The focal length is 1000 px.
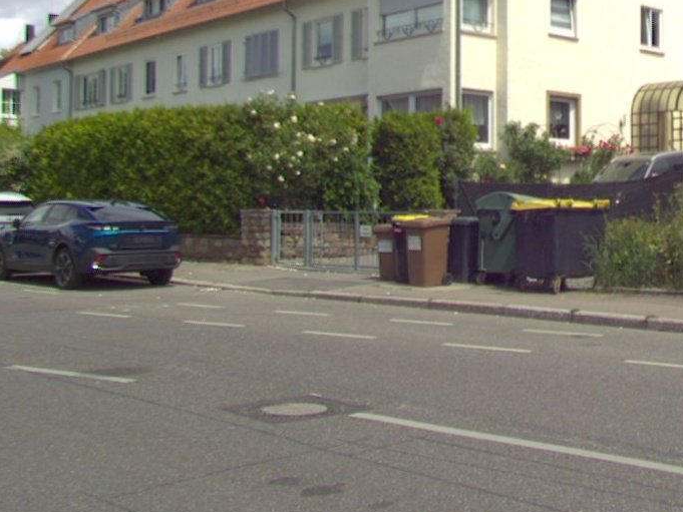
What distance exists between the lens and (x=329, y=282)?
17.9 meters

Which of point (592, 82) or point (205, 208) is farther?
point (592, 82)

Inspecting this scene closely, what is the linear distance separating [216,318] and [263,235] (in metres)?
7.00

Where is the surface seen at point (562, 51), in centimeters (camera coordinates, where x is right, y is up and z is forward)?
(591, 538, 2640)

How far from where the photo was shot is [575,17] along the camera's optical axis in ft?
87.6

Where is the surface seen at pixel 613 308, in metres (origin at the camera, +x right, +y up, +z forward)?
(3.46, -0.68, 12.57)

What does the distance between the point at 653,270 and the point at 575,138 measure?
13896 mm

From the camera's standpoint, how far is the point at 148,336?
1201 cm

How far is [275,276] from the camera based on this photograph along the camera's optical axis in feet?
64.4

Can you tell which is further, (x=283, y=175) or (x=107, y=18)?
(x=107, y=18)

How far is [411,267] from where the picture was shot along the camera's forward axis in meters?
16.0

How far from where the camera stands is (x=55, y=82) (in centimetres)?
5178

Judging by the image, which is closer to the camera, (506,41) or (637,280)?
(637,280)

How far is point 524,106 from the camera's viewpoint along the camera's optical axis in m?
25.7

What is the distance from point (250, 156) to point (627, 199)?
7.68m

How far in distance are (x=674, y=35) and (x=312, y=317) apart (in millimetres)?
20040

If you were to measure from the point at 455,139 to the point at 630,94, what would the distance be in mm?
7483

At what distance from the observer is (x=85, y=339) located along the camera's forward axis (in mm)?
11773

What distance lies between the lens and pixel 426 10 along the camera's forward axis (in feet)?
85.5

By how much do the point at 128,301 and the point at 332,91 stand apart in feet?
55.1

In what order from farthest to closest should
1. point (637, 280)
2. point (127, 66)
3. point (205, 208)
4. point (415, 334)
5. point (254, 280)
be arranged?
1. point (127, 66)
2. point (205, 208)
3. point (254, 280)
4. point (637, 280)
5. point (415, 334)

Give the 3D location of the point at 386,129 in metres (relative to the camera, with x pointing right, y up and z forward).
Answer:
(1.03, 2.79, 23.03)

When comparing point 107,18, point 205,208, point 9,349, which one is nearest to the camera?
point 9,349
